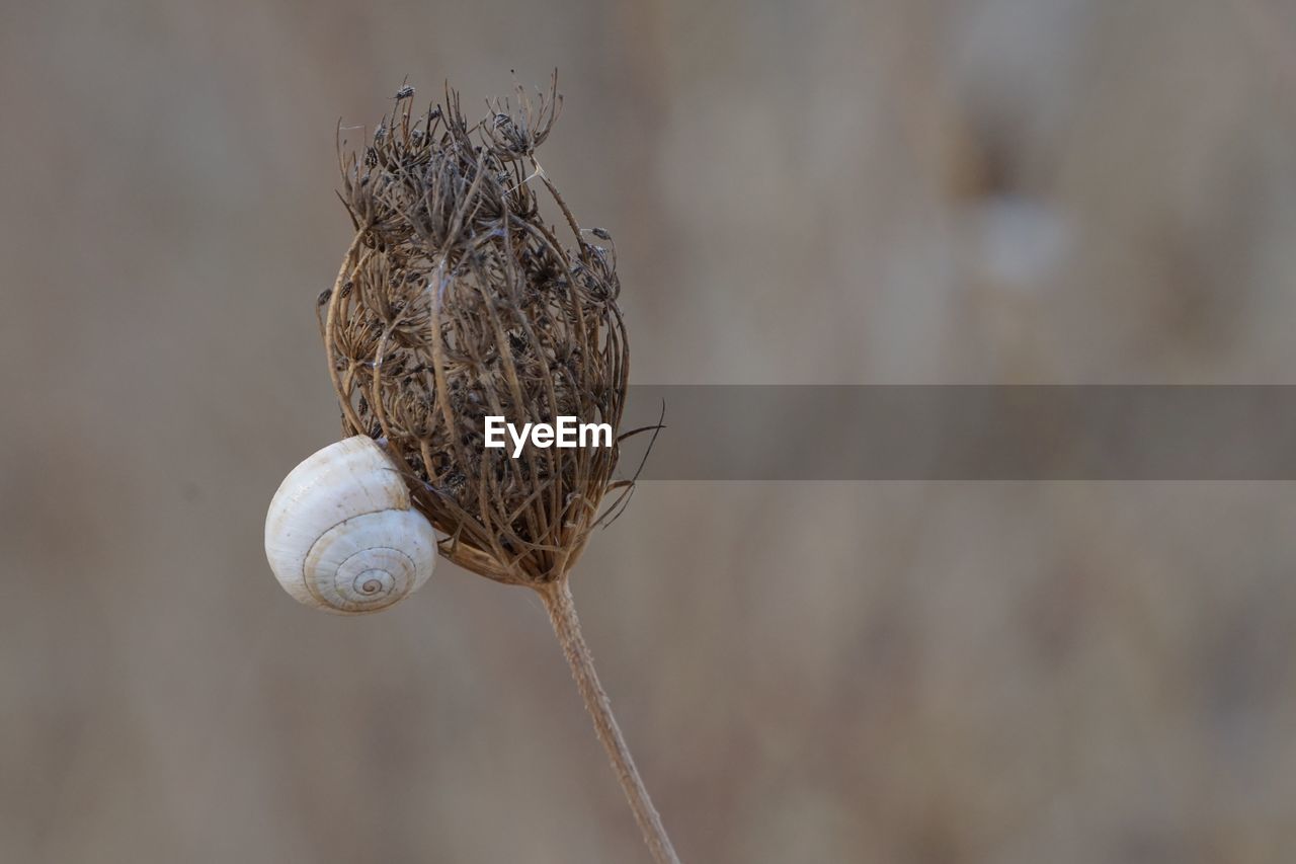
Input: Estimate how far from the lens the white snail shell at (347, 531) is.
Output: Approximately 10.7 centimetres.
Input: Guess how far the point at (378, 558) is from the lens.
Output: Approximately 10.8 centimetres.
Input: Quick one: depth of the plant stem at (604, 719)?
Output: Approximately 12.3 centimetres.
Input: Give me the range from the camera to the dried flower bract at (476, 331).
Output: Approximately 10.7 centimetres.
Input: Estimate the true distance between the dried flower bract at (476, 331) and the point at (369, 537).
Output: Approximately 1.9 centimetres.
Input: Please determine how far apart the plant stem at (604, 719) and the point at (398, 144) are.
Output: Approximately 5.6 centimetres.
